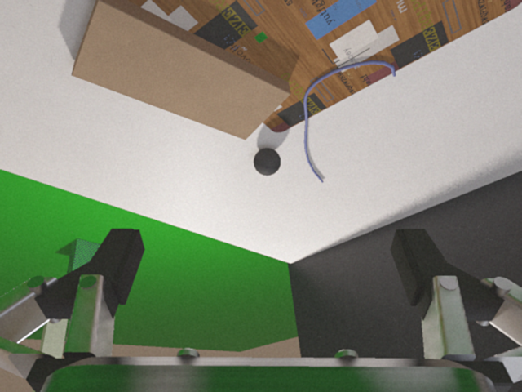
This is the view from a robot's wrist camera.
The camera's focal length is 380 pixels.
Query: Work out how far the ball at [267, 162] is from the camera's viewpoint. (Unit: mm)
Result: 555 millimetres from the camera.
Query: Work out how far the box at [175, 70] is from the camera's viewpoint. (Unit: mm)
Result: 411 millimetres from the camera.
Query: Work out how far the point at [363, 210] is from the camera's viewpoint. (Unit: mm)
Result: 798 millimetres from the camera.
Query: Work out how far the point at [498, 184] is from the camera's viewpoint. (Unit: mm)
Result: 739 millimetres from the camera.
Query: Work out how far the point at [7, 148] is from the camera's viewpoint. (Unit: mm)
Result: 525 millimetres from the camera.
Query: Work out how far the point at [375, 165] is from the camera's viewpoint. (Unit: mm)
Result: 654 millimetres from the camera.
